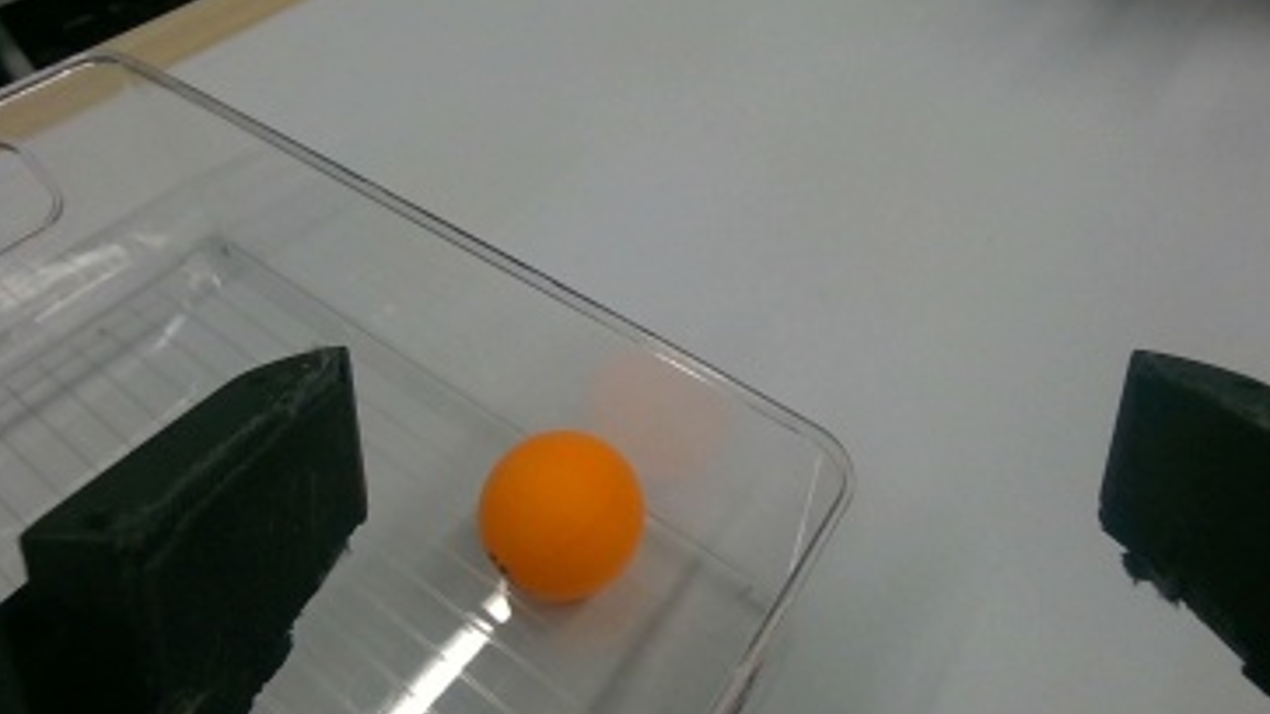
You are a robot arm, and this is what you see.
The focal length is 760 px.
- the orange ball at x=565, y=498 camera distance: 17.2 cm
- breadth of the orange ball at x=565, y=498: 3.8 cm
